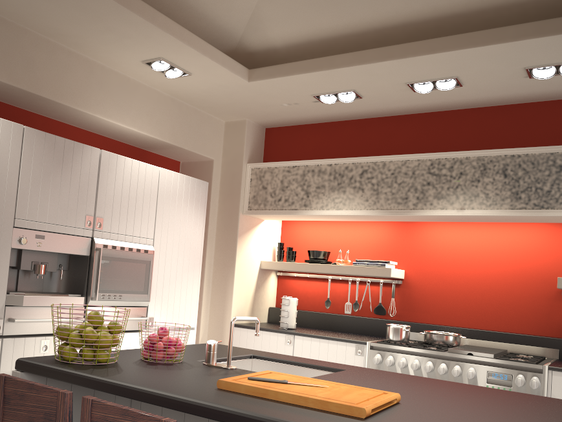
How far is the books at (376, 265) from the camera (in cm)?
537.6
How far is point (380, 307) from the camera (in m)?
5.479
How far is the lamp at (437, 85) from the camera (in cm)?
427.8
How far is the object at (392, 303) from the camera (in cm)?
541.4
